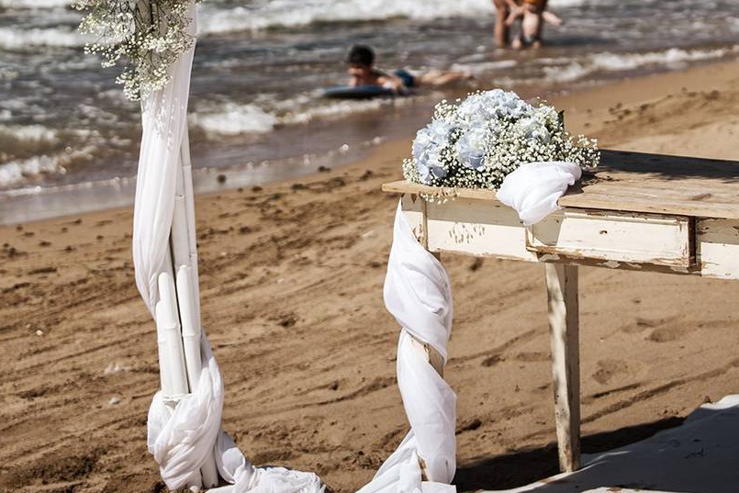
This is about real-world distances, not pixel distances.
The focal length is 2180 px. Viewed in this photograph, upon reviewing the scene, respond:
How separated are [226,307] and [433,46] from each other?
51.9 feet

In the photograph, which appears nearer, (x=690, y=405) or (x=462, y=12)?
(x=690, y=405)

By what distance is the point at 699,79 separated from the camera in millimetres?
21482

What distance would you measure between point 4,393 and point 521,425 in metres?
2.48

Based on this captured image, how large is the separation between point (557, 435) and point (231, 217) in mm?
6559

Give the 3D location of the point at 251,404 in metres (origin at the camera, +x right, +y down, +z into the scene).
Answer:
(-0.51, 0.69, 9.53)

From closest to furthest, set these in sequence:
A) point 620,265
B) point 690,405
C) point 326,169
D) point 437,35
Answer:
point 620,265
point 690,405
point 326,169
point 437,35

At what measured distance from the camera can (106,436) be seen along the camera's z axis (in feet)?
29.7

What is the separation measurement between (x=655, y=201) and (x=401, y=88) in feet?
51.6

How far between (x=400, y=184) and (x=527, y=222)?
2.14ft

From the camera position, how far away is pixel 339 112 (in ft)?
68.7

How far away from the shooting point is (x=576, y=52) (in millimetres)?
25596

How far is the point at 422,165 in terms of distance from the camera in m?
6.85

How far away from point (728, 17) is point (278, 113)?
10546 millimetres

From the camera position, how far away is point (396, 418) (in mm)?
9113

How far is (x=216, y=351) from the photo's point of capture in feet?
34.6

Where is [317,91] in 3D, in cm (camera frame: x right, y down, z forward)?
(-53, -157, 2201)

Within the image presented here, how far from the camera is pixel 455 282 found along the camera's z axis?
11.7 metres

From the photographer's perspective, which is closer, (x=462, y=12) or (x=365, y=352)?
(x=365, y=352)

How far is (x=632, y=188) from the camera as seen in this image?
665 cm

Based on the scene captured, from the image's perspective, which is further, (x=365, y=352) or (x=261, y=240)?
(x=261, y=240)

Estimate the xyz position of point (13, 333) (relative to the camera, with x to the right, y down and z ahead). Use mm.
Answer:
(-1828, 448, 11151)

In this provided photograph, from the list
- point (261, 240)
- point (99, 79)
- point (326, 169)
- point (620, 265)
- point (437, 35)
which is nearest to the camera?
point (620, 265)
